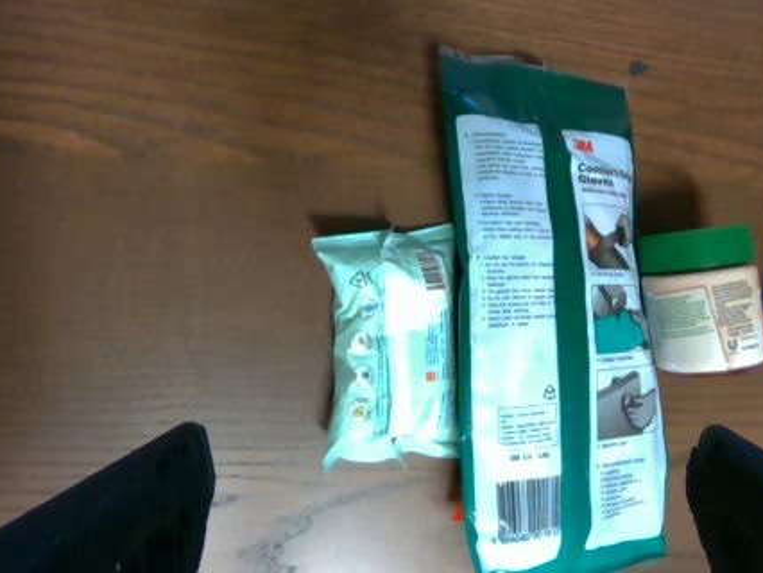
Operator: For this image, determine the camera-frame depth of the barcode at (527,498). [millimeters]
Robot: 294mm.
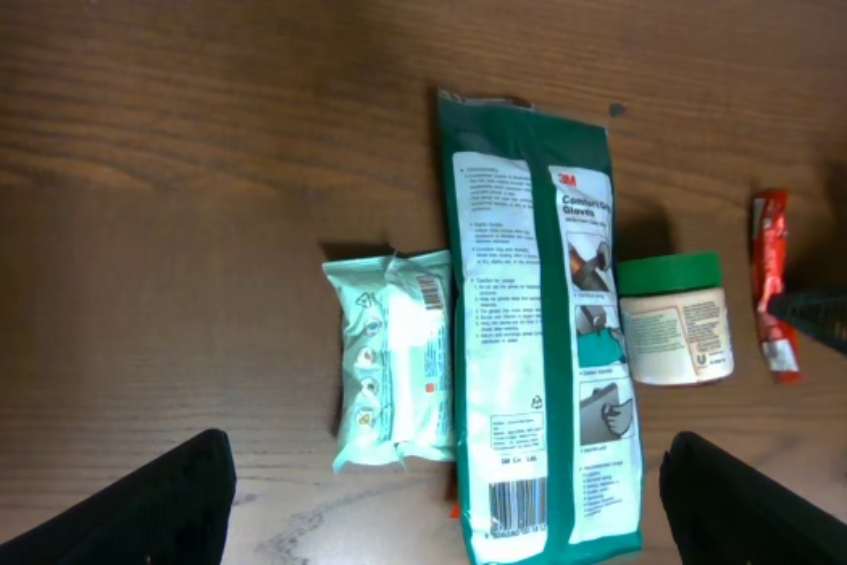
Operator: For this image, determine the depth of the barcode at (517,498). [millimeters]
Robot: 294mm.
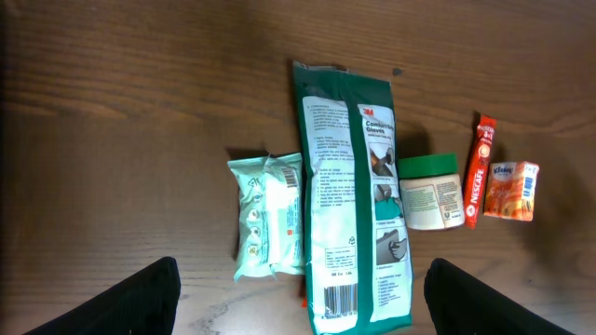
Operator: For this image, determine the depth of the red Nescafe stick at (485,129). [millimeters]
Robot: 410mm.
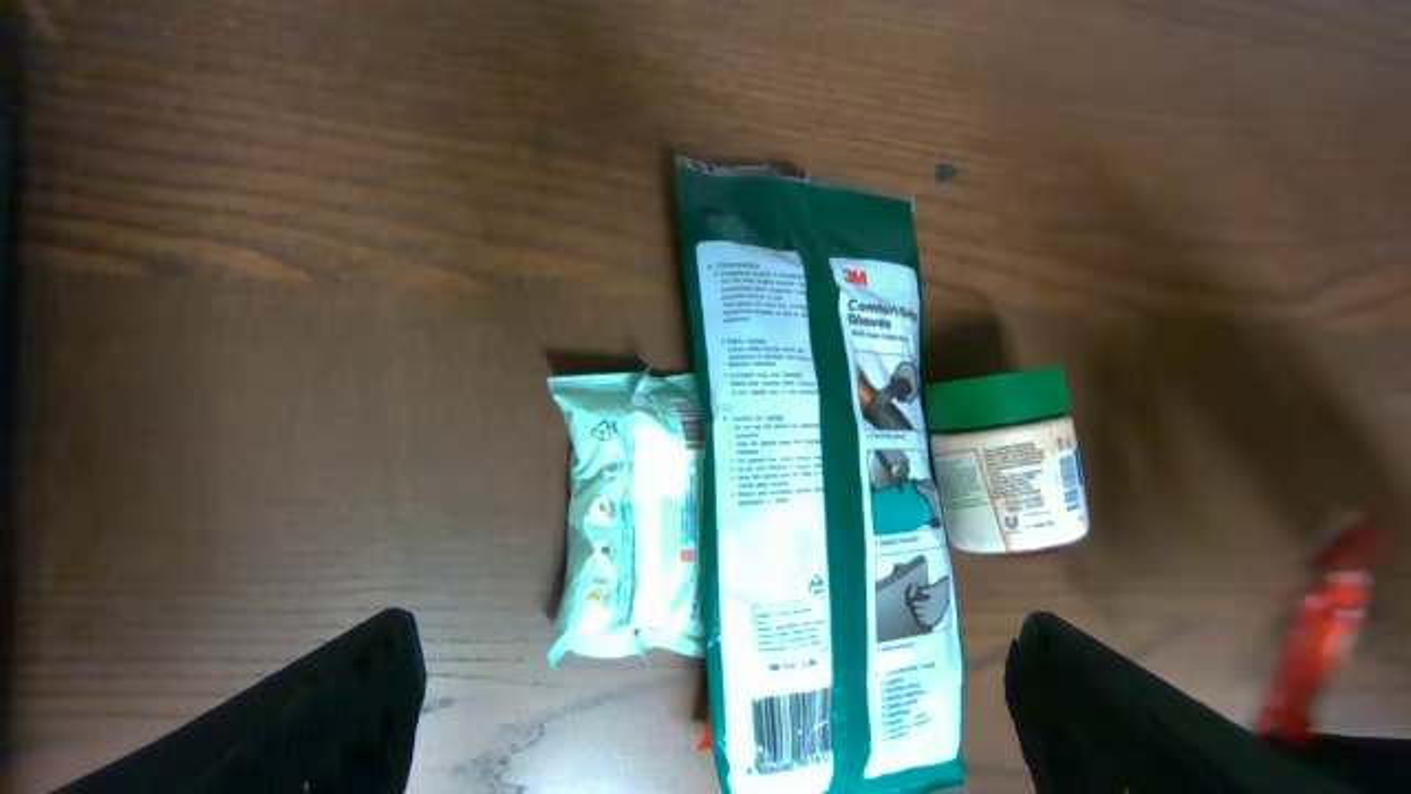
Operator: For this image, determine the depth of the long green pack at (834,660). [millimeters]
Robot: 300mm.
